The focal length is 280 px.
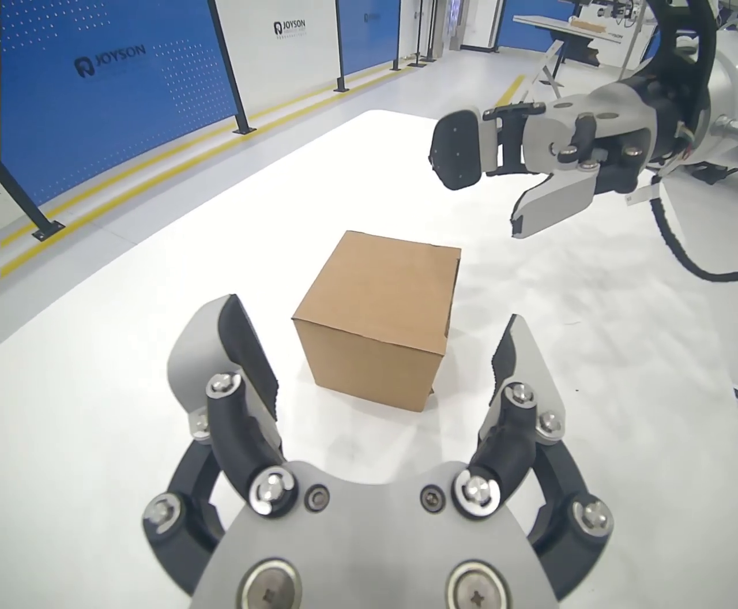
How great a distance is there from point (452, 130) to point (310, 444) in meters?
0.244

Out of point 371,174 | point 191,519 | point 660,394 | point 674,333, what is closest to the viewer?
point 191,519

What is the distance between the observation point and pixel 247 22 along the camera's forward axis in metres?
1.783

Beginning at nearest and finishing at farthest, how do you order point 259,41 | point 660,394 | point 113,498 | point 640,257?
point 113,498
point 660,394
point 640,257
point 259,41

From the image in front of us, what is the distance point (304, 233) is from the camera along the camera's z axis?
1.048 ft

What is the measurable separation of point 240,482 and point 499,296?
0.254 m

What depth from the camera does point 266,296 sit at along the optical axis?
258 millimetres

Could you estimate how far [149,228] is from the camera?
132.9 cm

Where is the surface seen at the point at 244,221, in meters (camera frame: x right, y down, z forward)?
(-0.161, -0.103, 0.334)

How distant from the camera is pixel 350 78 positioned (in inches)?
119.49

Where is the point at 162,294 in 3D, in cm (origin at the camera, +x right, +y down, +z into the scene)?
(-20.5, -1.0, 25.8)

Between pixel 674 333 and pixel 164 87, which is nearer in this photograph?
pixel 674 333

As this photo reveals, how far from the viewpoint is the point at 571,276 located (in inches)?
11.08

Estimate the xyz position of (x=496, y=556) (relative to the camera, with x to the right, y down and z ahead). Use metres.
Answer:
(0.023, 0.049, 0.050)

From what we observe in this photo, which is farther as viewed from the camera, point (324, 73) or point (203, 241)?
point (324, 73)

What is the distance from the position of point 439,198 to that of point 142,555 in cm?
42.8

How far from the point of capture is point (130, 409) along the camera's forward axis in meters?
0.188

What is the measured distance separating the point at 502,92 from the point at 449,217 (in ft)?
11.618

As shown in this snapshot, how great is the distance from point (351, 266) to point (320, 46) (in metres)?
3.268

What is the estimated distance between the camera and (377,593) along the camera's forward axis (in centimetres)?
4.7

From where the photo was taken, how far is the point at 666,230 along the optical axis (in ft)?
0.621

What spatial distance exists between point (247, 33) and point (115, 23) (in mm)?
896
